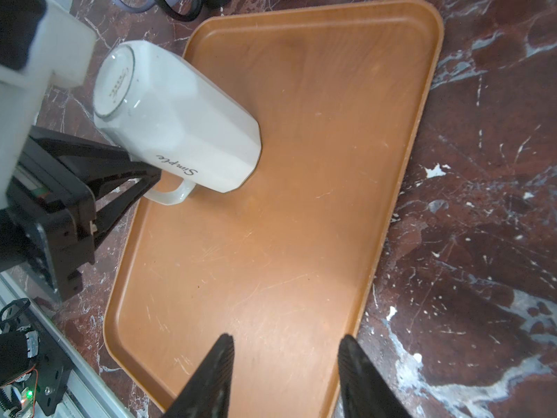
To nudge the white mug with the gripper, which way should the gripper head, right or left, from the camera's view?
Answer:
left
Which half of the picture (right or left) would you mask so that the white mug stays visible?
Answer:
right
